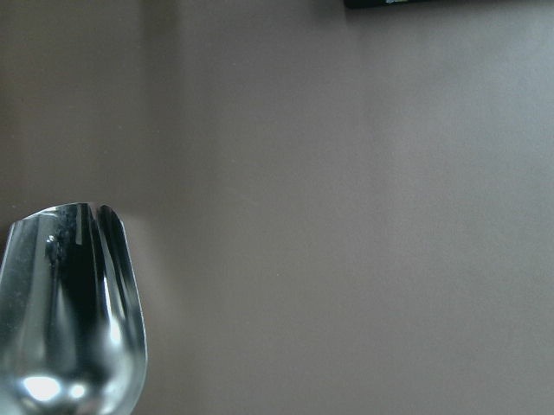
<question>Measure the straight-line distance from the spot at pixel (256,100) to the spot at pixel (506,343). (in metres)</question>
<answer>Approx. 0.256 metres.</answer>
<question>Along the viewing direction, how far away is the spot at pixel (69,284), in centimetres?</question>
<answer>Approx. 26.1 centimetres.</answer>
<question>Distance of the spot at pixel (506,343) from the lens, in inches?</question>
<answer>Approx. 11.7 inches.</answer>
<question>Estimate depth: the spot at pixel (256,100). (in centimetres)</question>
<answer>Approx. 28.1 centimetres.</answer>
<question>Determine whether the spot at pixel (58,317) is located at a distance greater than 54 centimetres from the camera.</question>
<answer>No.</answer>
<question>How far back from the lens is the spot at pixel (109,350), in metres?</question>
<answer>Approx. 0.261 metres.</answer>
